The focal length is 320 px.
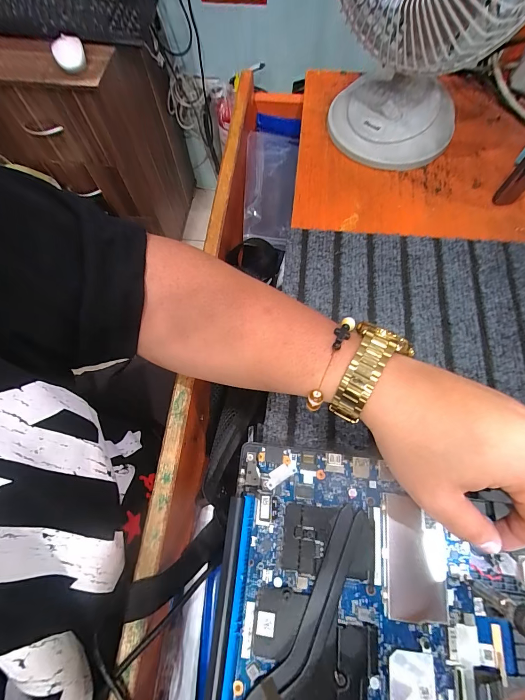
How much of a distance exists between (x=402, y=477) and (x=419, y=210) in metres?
0.312

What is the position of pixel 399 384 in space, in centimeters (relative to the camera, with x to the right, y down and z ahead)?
(8.7, 2.2, 20.2)

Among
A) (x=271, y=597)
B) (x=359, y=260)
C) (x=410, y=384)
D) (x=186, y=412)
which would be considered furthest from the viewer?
(x=359, y=260)

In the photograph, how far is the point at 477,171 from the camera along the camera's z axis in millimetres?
391

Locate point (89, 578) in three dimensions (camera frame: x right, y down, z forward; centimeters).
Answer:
(-13.0, 17.1, 23.7)

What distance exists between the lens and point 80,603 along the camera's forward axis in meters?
0.235

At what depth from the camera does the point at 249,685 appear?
0.206 metres

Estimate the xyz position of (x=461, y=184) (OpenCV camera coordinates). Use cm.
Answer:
(24.0, -19.9, 38.2)

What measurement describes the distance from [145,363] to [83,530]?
11.98 inches

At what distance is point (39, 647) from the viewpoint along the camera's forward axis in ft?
0.609

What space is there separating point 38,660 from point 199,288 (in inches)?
9.82

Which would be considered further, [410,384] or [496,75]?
[496,75]

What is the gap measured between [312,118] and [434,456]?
1.528ft

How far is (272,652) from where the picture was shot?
0.692 ft

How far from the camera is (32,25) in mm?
865

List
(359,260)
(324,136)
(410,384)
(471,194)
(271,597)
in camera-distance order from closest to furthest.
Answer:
(410,384), (271,597), (359,260), (471,194), (324,136)

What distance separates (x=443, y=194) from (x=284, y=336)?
310 millimetres

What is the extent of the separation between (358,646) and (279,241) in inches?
16.60

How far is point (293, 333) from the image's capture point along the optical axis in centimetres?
22.3

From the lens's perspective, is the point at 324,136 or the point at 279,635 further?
the point at 324,136

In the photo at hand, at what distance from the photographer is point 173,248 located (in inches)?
10.27

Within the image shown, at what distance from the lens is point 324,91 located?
46.2cm

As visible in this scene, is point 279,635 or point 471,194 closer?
point 279,635
